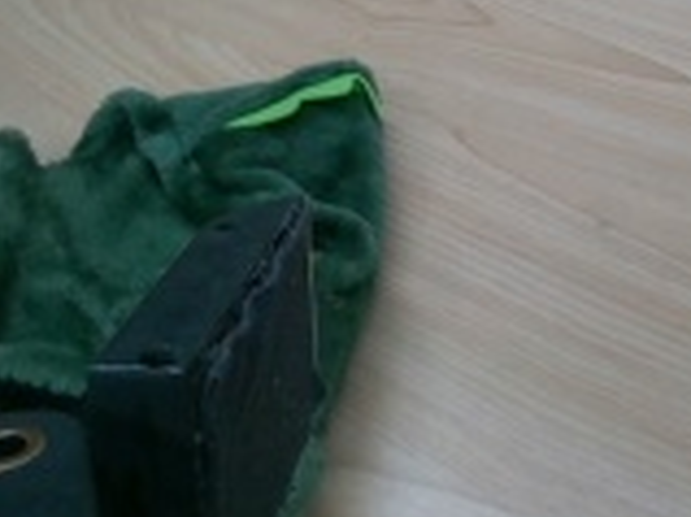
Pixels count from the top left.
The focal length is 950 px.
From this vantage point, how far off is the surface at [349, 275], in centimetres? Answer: 22.7 centimetres
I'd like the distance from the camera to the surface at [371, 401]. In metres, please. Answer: 0.232 metres
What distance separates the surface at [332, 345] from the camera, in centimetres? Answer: 23.2 centimetres
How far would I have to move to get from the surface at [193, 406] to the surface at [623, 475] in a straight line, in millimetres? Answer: 159 millimetres
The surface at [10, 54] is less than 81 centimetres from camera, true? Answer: Yep
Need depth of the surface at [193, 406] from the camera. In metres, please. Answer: 0.070 metres
